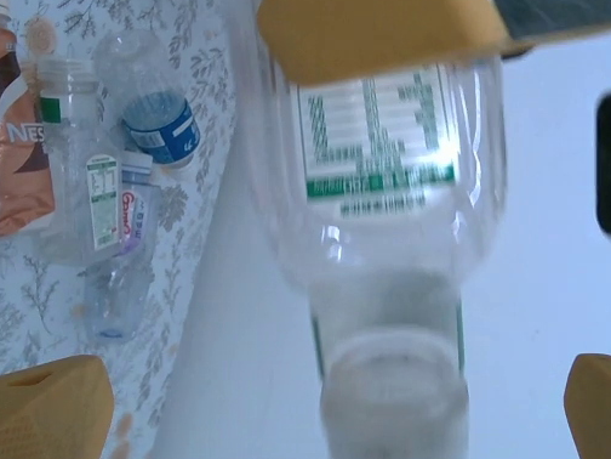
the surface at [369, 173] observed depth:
9 centimeters
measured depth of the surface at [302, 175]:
9 centimeters
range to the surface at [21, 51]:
37 centimeters
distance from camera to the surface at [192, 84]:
58 centimeters
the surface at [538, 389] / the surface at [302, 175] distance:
61 centimeters
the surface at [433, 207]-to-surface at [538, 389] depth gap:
50 centimeters
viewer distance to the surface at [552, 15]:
6 centimeters
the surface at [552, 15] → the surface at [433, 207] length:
4 centimeters
